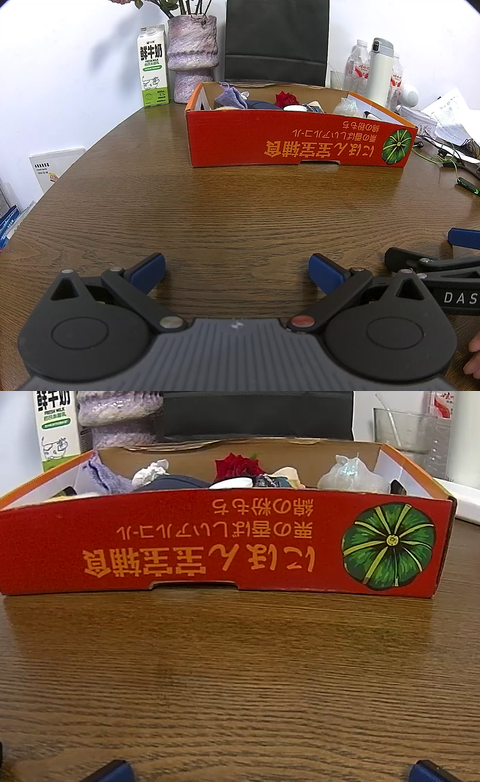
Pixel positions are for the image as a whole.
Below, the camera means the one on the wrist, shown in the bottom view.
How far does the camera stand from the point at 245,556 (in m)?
0.26

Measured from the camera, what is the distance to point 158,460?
17.99 inches

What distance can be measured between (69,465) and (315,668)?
330mm

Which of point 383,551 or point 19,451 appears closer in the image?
point 383,551

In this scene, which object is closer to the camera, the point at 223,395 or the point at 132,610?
the point at 132,610

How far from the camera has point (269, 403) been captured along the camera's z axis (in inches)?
20.09

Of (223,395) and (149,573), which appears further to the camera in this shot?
(223,395)

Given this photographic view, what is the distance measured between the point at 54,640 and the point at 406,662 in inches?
7.86

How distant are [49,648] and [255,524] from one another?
0.460 feet

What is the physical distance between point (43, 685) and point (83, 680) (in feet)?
0.08

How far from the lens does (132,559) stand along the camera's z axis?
0.880ft

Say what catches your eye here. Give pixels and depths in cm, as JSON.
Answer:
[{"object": "red box", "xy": [216, 551], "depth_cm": 26.0}, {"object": "counter", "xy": [273, 665], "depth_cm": 20.6}]

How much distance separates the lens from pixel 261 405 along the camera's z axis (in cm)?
51.3

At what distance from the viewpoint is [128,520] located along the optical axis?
254mm

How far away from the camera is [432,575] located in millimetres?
251

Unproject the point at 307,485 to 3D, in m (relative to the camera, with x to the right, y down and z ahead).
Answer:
(0.070, -0.111, 0.450)

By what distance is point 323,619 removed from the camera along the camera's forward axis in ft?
0.79

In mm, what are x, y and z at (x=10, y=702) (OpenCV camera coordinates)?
(-120, 54, 189)
